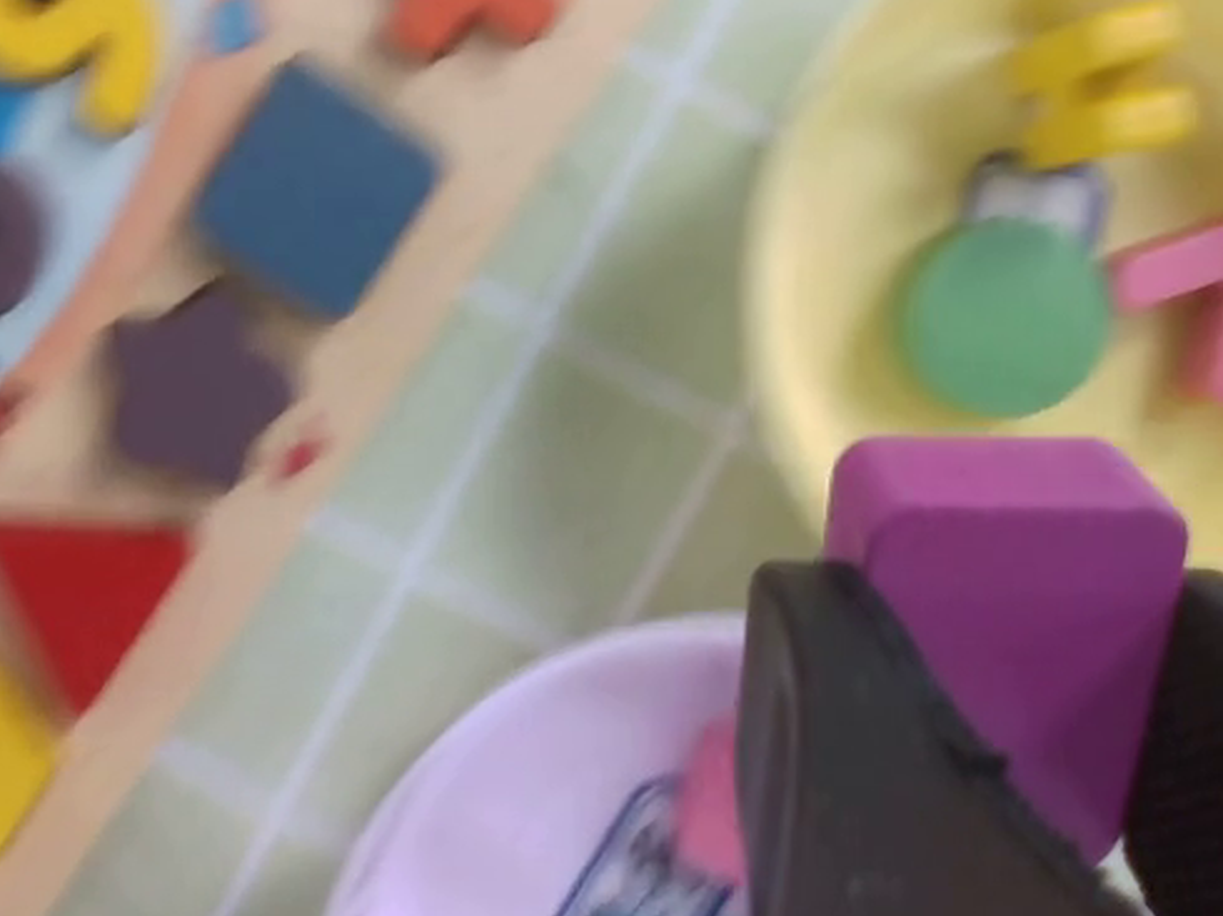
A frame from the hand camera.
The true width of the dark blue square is 3.3 cm.
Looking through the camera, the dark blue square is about 25.4 cm away.
